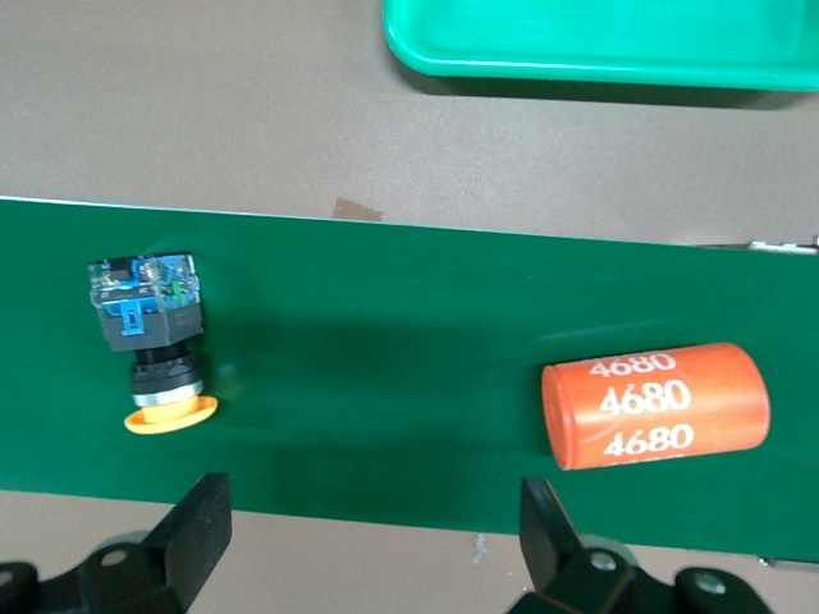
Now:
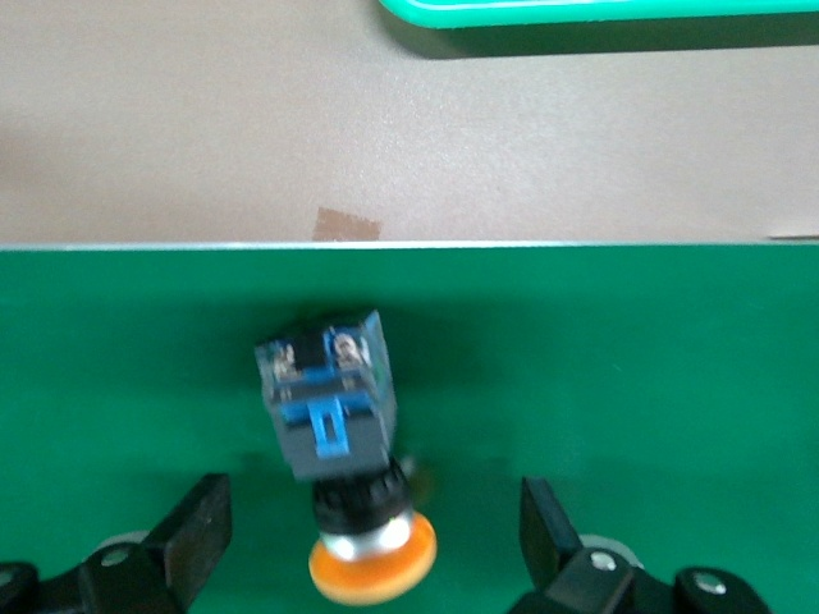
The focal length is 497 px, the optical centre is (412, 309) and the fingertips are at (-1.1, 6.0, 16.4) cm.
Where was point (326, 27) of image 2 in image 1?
[353, 65]
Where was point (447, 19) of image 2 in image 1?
[440, 69]
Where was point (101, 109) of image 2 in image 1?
[179, 111]
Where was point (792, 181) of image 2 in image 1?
[689, 205]
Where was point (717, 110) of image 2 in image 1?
[637, 149]
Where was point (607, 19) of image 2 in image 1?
[554, 79]
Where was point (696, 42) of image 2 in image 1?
[624, 99]
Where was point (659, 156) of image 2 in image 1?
[593, 179]
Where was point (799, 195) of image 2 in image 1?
[693, 216]
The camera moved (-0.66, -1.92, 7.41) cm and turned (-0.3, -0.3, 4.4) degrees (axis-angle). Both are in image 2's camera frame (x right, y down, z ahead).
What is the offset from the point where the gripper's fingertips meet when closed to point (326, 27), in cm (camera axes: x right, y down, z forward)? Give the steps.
Match in image 1: (353, 65)
Lens distortion: small
With the camera's turn undone = (353, 65) rotated by (0.3, 0.3, -4.4) degrees = (337, 67)
Disparity in y = 67 - 27 = 40 px
Pixels from centre = 67 - 309 = -242 px
Depth = (focal length * move down - pixels from centre * move ahead) / disparity = (497 * (-1.92) - (-242) * 7.41) / 40 = (-954.24 - (-1793.22)) / 40 = 838.98 / 40 = 21.0 cm
Right of the camera = (x - centre x) * depth / focal length = (326 - 412) * 21.0 / 497 = -3.6 cm
Down from the camera = (y - centre y) * depth / focal length = (27 - 309) * 21.0 / 497 = -11.9 cm
From the fingertips = (right, down, depth) - fingertips = (-3.6, -11.9, 21.0) - (-1.1, 6.0, 16.4) = (-2.5, -17.9, 4.6) cm
Would the fingertips close on that exact spot? no
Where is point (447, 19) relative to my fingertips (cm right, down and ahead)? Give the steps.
Match in image 1: (440, 69)
Lens distortion: small
With the camera's turn undone = (440, 69) rotated by (0.3, 0.3, -4.4) degrees = (424, 64)
Disparity in y = 64 - 19 = 45 px
Pixels from centre = 64 - 309 = -245 px
Depth = (focal length * move down - pixels from centre * move ahead) / disparity = (497 * (-1.92) - (-245) * 7.41) / 45 = (-954.24 - (-1815.45)) / 45 = 861.21 / 45 = 19.1 cm
Right of the camera = (x - centre x) * depth / focal length = (447 - 412) * 19.1 / 497 = 1.3 cm
Down from the camera = (y - centre y) * depth / focal length = (19 - 309) * 19.1 / 497 = -11.1 cm
From the fingertips = (right, down, depth) - fingertips = (1.3, -11.1, 19.1) - (-1.1, 6.0, 16.4) = (2.4, -17.1, 2.7) cm
Would the fingertips close on that exact spot? no
